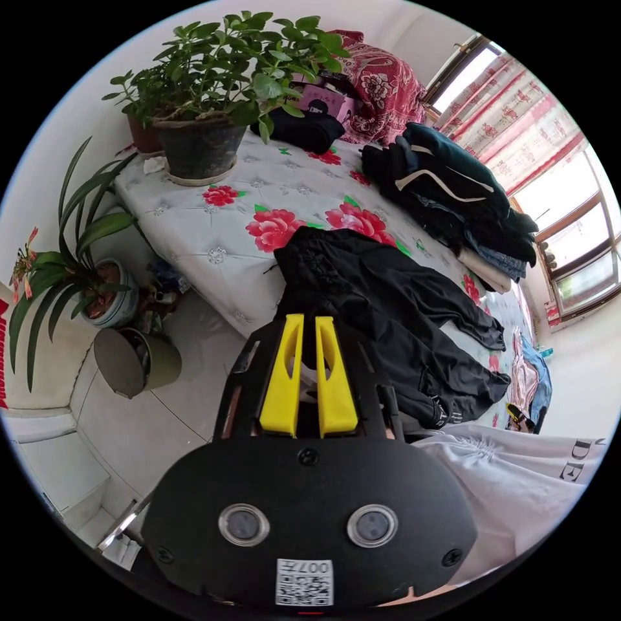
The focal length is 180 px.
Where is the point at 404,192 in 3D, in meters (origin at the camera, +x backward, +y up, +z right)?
(-0.419, 0.358, 0.271)

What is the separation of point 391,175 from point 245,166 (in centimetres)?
40.0

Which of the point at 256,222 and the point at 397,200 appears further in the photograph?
the point at 397,200

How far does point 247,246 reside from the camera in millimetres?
286

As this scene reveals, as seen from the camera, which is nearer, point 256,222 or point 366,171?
point 256,222

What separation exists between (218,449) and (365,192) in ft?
1.973

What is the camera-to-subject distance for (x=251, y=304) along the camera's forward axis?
0.273 metres

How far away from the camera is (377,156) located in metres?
0.413

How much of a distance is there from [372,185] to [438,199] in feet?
0.695

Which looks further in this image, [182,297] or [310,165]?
[182,297]

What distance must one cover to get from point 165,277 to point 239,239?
677 millimetres

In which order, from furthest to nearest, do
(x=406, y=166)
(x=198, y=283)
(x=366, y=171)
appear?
(x=366, y=171) → (x=406, y=166) → (x=198, y=283)

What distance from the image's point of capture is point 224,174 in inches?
11.90

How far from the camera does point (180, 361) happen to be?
32.15 inches

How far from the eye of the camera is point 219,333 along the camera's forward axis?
38.50 inches

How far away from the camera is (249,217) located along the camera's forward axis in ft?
1.006

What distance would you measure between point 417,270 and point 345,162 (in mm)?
435

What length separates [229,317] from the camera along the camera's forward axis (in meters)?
0.296

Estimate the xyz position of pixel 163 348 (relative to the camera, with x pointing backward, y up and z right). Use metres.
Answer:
(-0.658, -0.155, -0.679)

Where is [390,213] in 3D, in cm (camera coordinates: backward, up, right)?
(-45.7, 29.9, 23.1)

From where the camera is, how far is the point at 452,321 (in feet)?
1.377

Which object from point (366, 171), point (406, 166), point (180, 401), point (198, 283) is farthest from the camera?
point (180, 401)

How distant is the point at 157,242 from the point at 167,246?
0.129 ft
